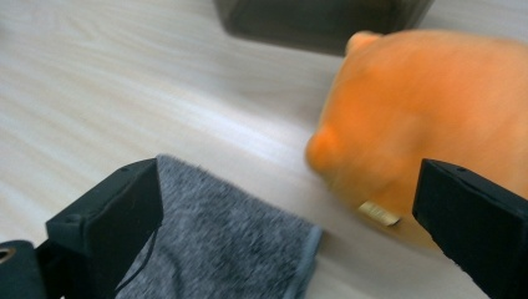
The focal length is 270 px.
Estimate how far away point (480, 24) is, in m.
0.289
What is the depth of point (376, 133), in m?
0.136
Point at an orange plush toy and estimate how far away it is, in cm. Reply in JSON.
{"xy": [429, 105], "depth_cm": 12.5}
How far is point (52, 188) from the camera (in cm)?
22.1
